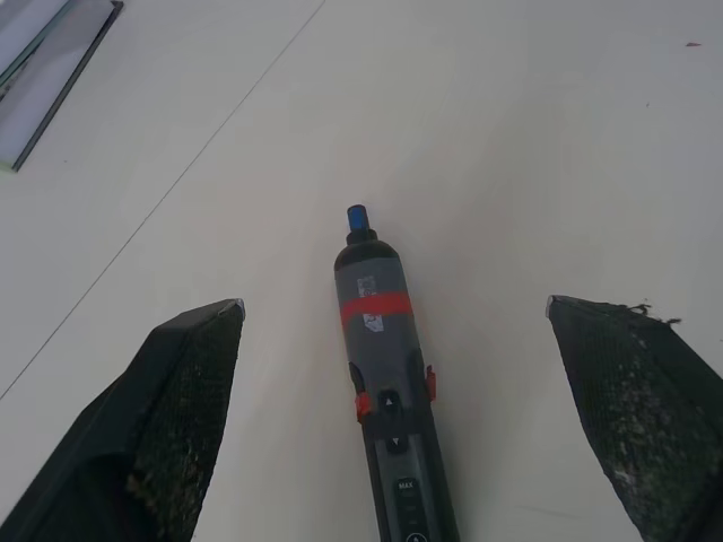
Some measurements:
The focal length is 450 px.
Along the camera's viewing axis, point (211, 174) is 27 centimetres out.
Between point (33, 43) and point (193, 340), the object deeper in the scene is point (33, 43).
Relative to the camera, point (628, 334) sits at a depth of 7 centimetres.
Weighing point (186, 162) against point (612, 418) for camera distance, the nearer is point (612, 418).
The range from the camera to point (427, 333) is 21 centimetres.
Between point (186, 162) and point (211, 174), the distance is 2 centimetres.
